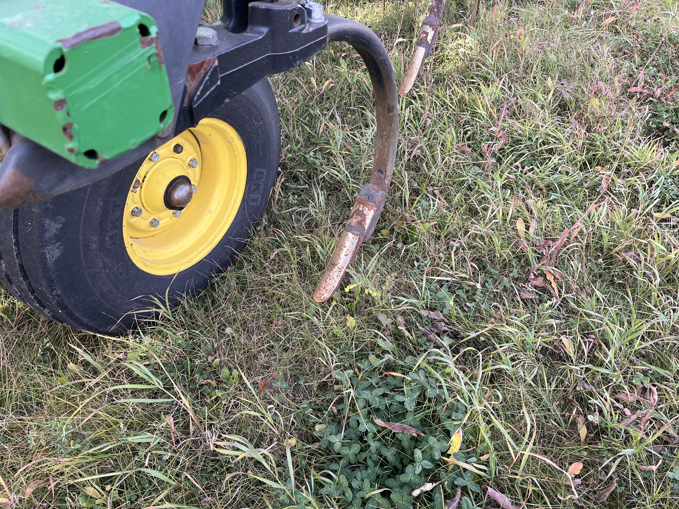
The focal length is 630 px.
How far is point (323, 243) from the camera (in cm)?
159.4
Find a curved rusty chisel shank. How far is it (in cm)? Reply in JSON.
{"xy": [383, 150], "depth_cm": 157.0}
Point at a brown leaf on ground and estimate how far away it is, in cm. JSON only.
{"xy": [398, 427], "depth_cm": 124.7}
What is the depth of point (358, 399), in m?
1.30
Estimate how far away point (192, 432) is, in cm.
128.9
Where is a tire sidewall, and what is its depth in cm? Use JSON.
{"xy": [104, 233], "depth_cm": 127.5}
